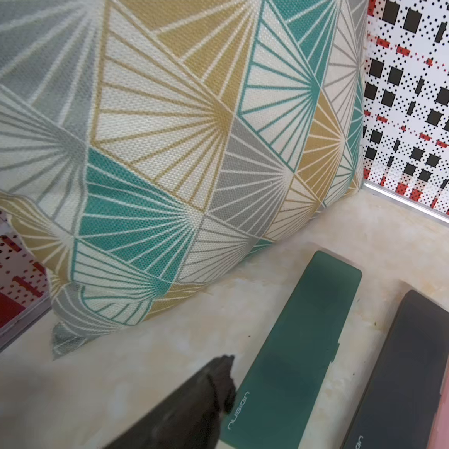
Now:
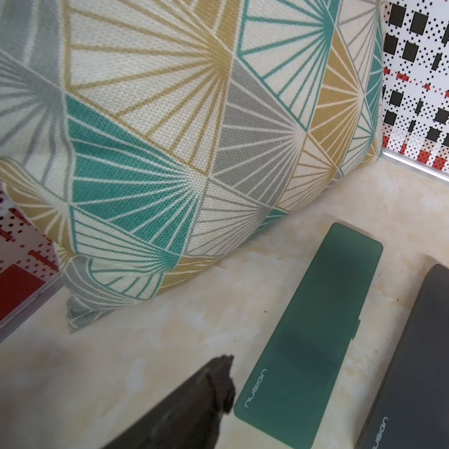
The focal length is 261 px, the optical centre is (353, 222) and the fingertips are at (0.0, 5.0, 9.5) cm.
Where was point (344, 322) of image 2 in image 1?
[324, 345]
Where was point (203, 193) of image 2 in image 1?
[199, 227]
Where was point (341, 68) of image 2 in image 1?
[325, 120]
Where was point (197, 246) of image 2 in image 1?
[188, 274]
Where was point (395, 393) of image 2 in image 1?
[370, 412]
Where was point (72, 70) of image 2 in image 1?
[97, 129]
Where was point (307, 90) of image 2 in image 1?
[295, 139]
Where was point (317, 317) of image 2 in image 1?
[299, 341]
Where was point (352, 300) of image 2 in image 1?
[332, 324]
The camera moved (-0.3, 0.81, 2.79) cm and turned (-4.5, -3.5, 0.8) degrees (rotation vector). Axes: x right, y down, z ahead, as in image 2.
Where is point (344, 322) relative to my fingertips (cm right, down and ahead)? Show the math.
Match in image 1: (324, 345)
Lens distortion: small
With the camera's turn undone = (324, 345) rotated by (4.5, 3.5, -0.8) degrees = (342, 321)
Disparity in x = 342 - 344 = -2 px, too small to triangulate
Estimated depth ~ 25.4 cm
Right of the camera ~ -0.9 cm
Down from the camera ~ 9.1 cm
From the fingertips = (right, down, depth) - fingertips = (-0.9, 9.1, 25.4) - (0.0, 5.0, 9.5) = (-0.9, 4.1, 15.9) cm
Between the fingers? no
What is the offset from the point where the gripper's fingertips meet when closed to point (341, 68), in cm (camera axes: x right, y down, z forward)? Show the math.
Match in image 1: (325, 120)
Lens distortion: small
With the camera's turn undone = (325, 120) rotated by (4.5, 3.5, -0.8) degrees = (339, 96)
Disparity in y = 96 - 68 = 28 px
Pixels from centre = 96 - 222 = -126 px
Depth = (focal length * move down - pixels from centre * move ahead) / disparity = (261 * 0.81 - (-126) * 2.79) / 28 = (211.41 - (-351.54)) / 28 = 562.95 / 28 = 20.1 cm
Right of the camera ~ -0.9 cm
Down from the camera ~ -11.2 cm
From the fingertips = (right, down, depth) - fingertips = (-0.9, -11.2, 20.1) - (0.0, 5.0, 9.5) = (-0.9, -16.2, 10.6) cm
Between the fingers? no
